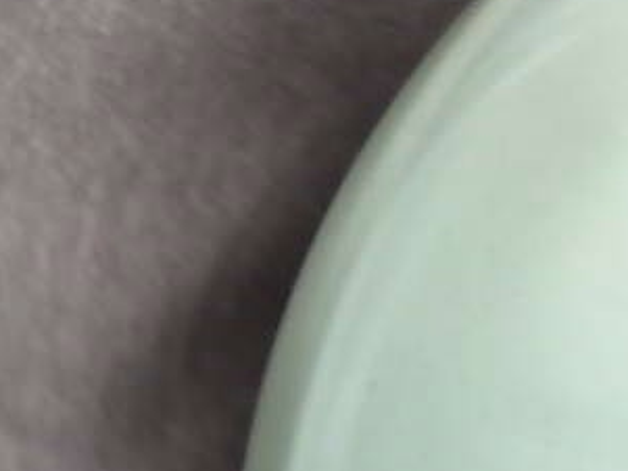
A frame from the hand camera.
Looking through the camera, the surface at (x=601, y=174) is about 6.4 inches away.
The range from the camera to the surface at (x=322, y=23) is 6.4 inches.
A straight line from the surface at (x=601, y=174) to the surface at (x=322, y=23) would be 2.1 inches long.
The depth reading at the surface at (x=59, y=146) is 5.9 inches.
